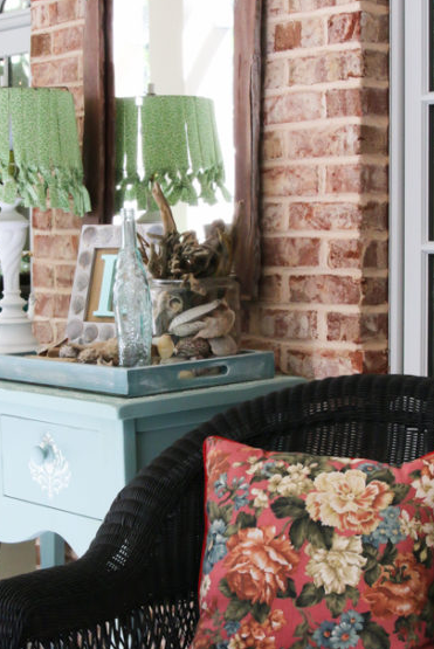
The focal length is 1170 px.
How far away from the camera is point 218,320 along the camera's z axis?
2.60m

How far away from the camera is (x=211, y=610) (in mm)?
1893

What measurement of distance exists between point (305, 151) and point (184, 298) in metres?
0.43

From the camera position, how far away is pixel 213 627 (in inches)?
73.9

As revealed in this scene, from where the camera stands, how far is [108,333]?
9.17 ft

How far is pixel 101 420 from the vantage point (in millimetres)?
2321

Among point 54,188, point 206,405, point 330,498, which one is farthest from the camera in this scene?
point 54,188

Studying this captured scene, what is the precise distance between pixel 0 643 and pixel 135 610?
0.31 metres

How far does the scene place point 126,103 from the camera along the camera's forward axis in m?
3.02

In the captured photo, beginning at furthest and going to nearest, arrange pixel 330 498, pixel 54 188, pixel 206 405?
pixel 54 188 > pixel 206 405 > pixel 330 498

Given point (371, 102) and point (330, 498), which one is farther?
point (371, 102)

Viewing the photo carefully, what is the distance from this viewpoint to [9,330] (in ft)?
9.70

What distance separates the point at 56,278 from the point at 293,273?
0.87 m

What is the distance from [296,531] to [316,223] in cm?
95

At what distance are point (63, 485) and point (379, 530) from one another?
0.83 m

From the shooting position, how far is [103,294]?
9.31 feet

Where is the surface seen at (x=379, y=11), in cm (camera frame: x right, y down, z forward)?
(35, -67, 253)

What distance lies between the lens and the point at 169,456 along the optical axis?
210cm

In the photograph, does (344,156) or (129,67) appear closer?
(344,156)

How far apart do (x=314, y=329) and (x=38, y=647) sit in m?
1.14

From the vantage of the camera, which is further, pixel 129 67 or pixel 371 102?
pixel 129 67

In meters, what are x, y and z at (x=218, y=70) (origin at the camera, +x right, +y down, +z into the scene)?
(0.00, -0.60, 2.79)

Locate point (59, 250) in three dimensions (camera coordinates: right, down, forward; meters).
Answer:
(-0.44, -0.21, 3.28)
